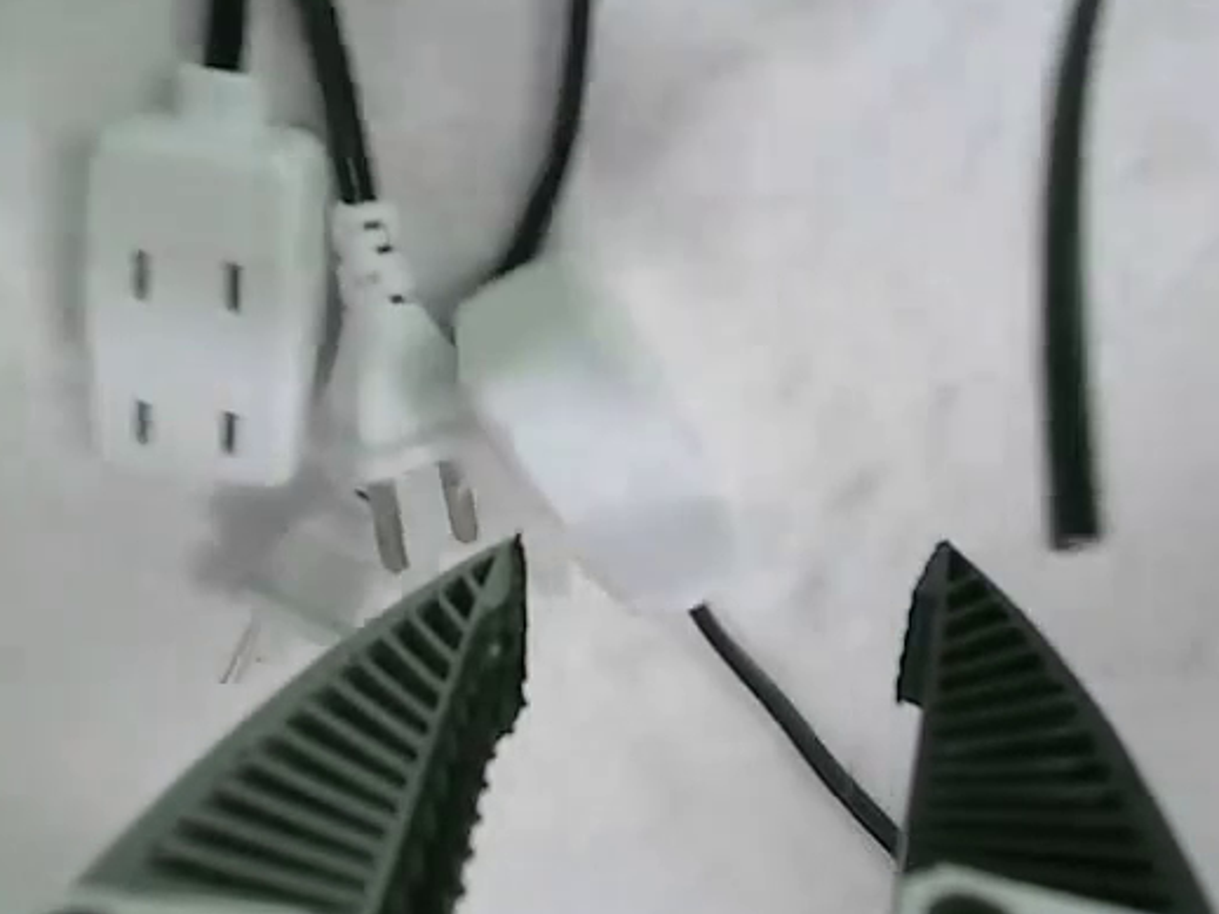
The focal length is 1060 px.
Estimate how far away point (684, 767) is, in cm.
20.3
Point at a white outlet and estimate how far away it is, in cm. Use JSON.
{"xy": [205, 290], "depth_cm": 14.6}
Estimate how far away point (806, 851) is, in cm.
21.2
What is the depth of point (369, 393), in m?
0.15
